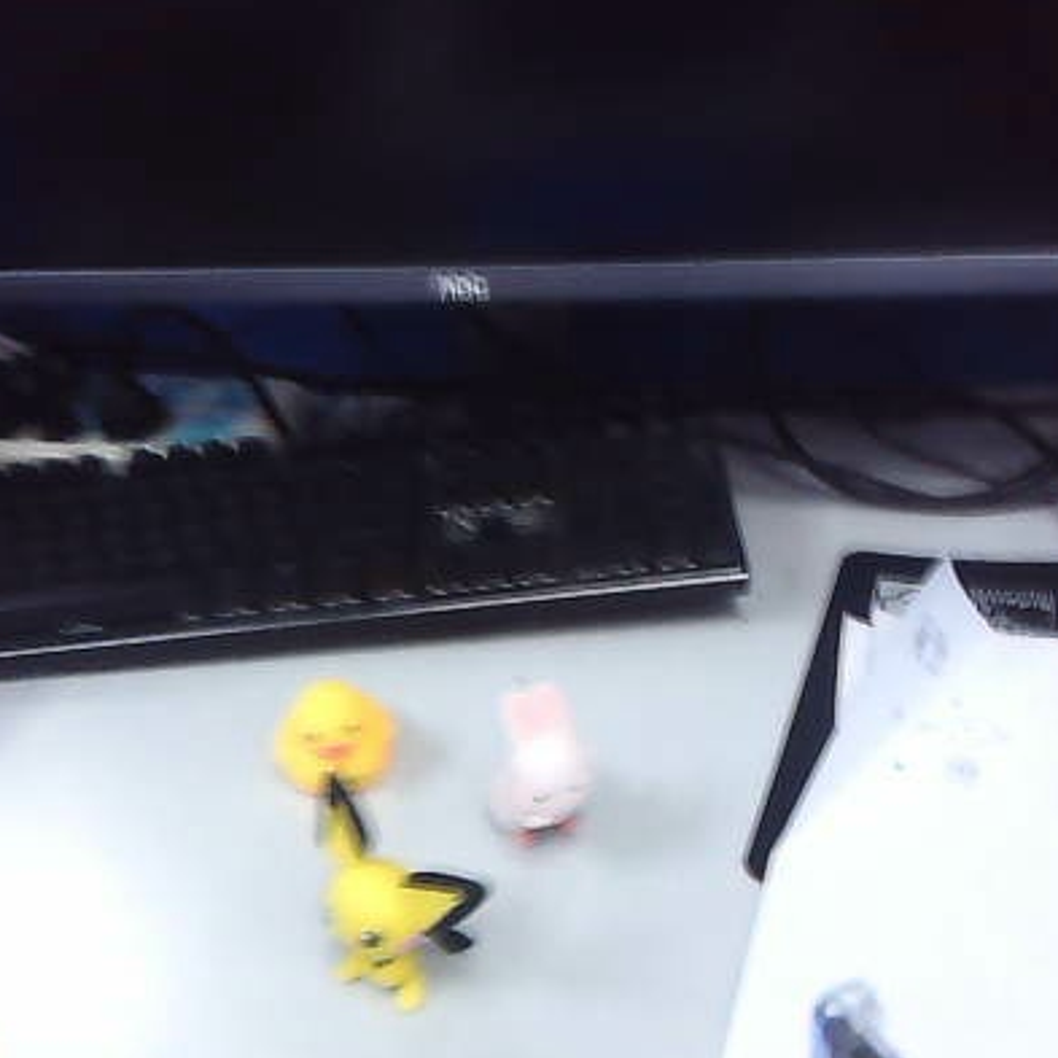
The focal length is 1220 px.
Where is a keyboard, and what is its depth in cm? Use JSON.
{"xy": [273, 547], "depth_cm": 55.0}
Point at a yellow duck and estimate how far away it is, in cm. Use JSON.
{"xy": [335, 733], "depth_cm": 45.5}
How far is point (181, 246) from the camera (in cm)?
54.9
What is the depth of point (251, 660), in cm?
54.9
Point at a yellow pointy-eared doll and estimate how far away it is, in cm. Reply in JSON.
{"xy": [380, 916], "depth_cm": 36.7}
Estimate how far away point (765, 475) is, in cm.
62.5
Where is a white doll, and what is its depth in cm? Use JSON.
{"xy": [542, 763], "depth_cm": 40.1}
